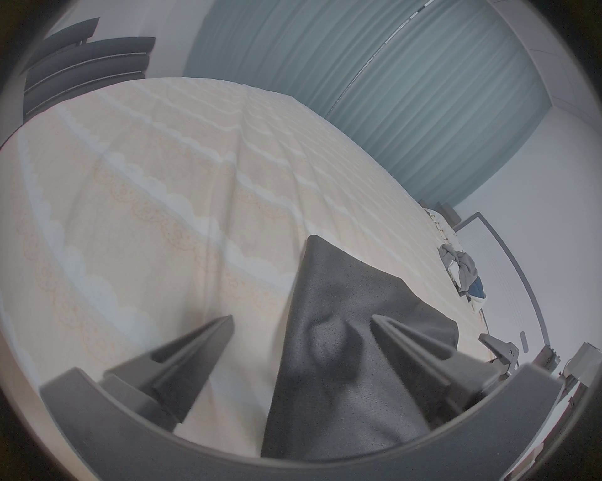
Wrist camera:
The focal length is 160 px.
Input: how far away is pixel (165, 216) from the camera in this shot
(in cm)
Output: 9.0
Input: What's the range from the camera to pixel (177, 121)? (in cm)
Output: 14.8
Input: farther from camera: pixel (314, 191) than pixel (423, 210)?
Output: No.
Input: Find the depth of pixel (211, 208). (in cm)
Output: 11.4
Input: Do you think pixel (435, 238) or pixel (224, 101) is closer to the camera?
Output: pixel (224, 101)
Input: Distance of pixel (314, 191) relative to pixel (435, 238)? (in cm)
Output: 92.9
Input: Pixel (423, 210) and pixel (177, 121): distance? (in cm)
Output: 158.8
